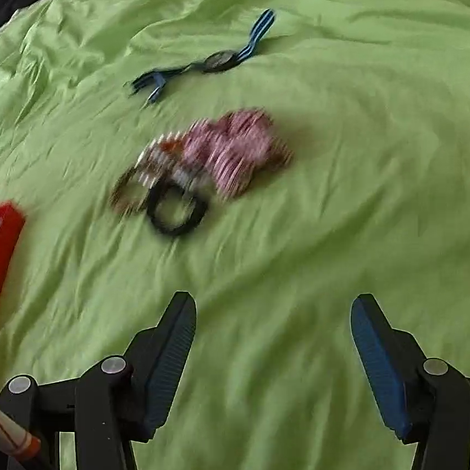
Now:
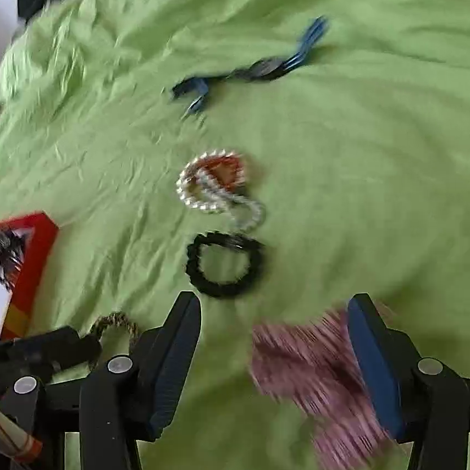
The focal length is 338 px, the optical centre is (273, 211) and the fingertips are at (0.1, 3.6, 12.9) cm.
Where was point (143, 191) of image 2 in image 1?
[104, 174]
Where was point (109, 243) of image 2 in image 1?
[73, 224]
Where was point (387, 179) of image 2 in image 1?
[330, 145]
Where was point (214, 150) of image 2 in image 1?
[170, 133]
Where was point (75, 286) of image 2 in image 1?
[41, 266]
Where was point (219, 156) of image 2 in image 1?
[174, 138]
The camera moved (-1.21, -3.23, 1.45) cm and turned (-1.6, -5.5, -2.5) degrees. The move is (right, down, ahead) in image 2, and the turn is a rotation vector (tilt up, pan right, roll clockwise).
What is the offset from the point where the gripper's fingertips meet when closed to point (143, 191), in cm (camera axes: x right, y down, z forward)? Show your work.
In image 1: (104, 174)
Lens distortion: too large to triangulate
Depth ~ 30.9 cm
Right of the camera ~ -12.5 cm
Down from the camera ~ -2.0 cm
Offset = (right, down, depth) - fingertips = (-12.5, -2.0, 30.9) - (0.1, 3.6, 12.9) = (-12.6, -5.6, 18.0) cm
Would closing now pinch that exact spot? no
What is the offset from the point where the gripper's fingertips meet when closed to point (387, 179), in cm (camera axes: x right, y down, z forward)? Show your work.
In image 1: (330, 145)
Lens distortion: small
Corrected for the turn = (330, 145) rotated by (1.6, 5.5, 2.5) degrees = (368, 137)
Parallax in y = 137 - 179 = -42 px
Pixels from centre = 137 - 211 = -74 px
Depth = (focal length * move down - pixels from centre * move ahead) / parallax = (338 * (-3.23) - (-74) * 1.45) / (-42) = (-1091.74 - (-107.3)) / (-42) = -984.44 / (-42) = 23.4 cm
Right of the camera ~ 8.3 cm
Down from the camera ~ -2.3 cm
Offset = (right, down, depth) - fingertips = (8.3, -2.3, 23.4) - (0.1, 3.6, 12.9) = (8.2, -5.9, 10.5) cm
Would closing now pinch that exact spot? no
